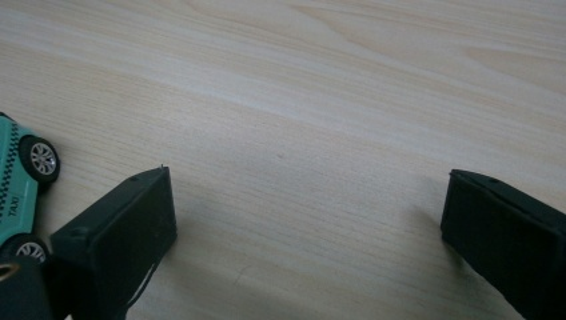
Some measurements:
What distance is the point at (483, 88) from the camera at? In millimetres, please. That's 128 millimetres.
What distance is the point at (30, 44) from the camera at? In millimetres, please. That's 141 millimetres.
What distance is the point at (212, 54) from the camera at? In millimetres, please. That's 137 millimetres.
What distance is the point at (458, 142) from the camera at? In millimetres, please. That's 115 millimetres.
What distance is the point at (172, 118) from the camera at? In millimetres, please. That's 120 millimetres.
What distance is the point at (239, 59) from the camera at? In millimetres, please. That's 136 millimetres.
